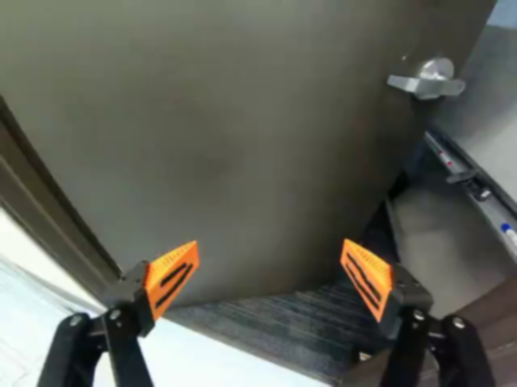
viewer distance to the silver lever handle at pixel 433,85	36.8 centimetres.
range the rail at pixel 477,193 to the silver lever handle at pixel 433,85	57.0 centimetres.
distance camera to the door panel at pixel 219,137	42.3 centimetres.
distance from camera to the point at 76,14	26.4 centimetres.
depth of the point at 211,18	29.8 centimetres.
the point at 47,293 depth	95.1 centimetres.
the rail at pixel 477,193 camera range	67.6 centimetres.
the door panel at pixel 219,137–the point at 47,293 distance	129.3 centimetres.
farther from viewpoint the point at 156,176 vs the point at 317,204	The point at 317,204.
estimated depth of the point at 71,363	8.1 centimetres.
